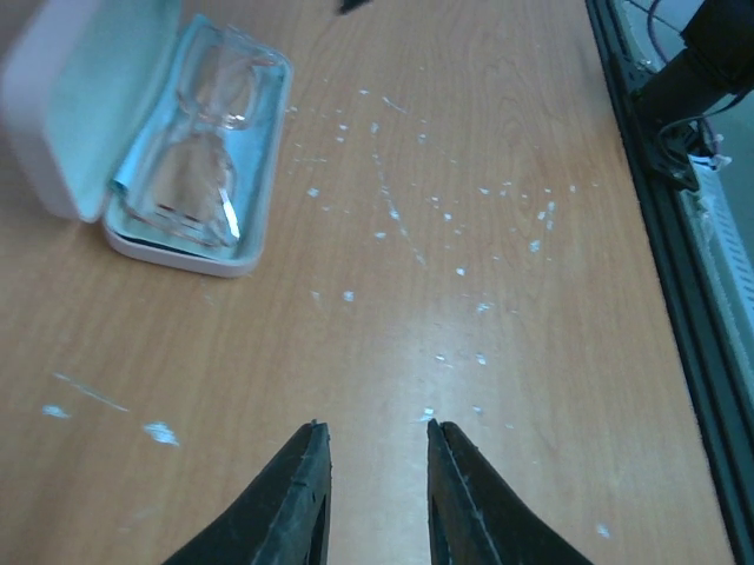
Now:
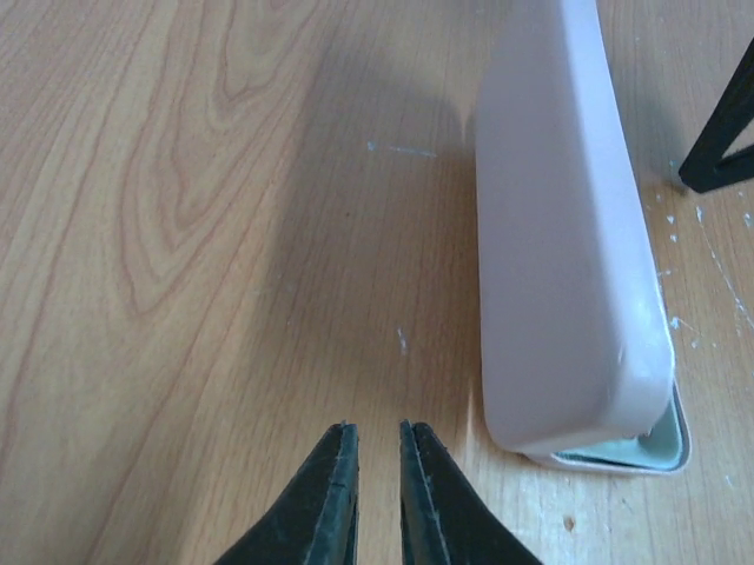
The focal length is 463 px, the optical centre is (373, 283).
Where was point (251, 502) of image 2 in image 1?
out of view
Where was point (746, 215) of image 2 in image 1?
[421, 135]
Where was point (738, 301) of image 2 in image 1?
[384, 188]
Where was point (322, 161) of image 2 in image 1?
out of view
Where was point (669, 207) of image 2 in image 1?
[346, 119]
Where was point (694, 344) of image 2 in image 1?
[327, 208]
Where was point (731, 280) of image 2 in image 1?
[384, 174]
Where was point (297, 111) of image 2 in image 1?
out of view
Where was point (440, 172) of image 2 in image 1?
hidden
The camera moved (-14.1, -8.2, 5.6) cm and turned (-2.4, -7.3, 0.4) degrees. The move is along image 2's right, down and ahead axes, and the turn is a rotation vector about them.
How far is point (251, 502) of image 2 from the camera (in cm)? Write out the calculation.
In image 1: out of view, so can't triangulate
Depth by eye: about 13.2 cm
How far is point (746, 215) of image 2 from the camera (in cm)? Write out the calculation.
In image 1: (421, 135)
Lens distortion: small
With the camera's turn undone = (421, 135) rotated by (2.4, 7.3, -0.4) degrees = (482, 109)
Disparity in x = 482 - 746 = -264 px
Pixels from centre = 482 - 373 = 109 px
Depth = (focal length * move right - pixels from centre * move ahead) / disparity = (463 * (-14.1) - 109 * 5.6) / (-264) = (-6528.3 - 610.4) / (-264) = -7138.7 / (-264) = 27.0 cm
